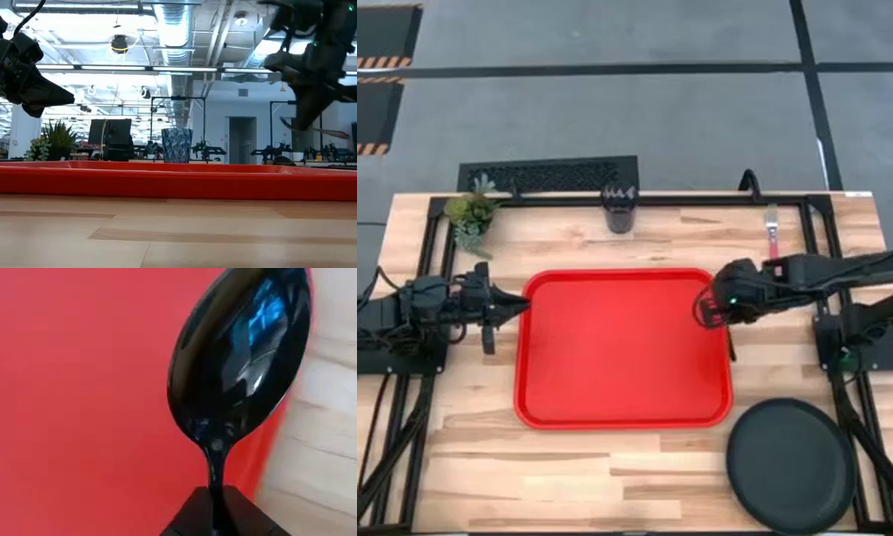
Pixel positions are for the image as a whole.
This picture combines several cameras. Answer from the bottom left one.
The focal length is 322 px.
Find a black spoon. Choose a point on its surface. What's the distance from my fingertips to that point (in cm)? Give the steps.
Where the fingertips would meet: at (206, 502), depth ~ 10.9 cm
Black spoon: at (242, 348), depth ~ 9.5 cm
Forward = object depth - fingertip depth = 9.5 - 10.9 = -1.4 cm
Right of the fingertips ~ 0.9 cm
Down from the fingertips ~ -4.8 cm
Distance = sqrt(forward**2 + right**2 + down**2) = sqrt((-1.4)**2 + 0.9**2 + (-4.8)**2) = 5.1 cm
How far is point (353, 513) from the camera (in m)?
0.173
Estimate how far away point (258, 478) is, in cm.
17.8
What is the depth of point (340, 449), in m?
0.170
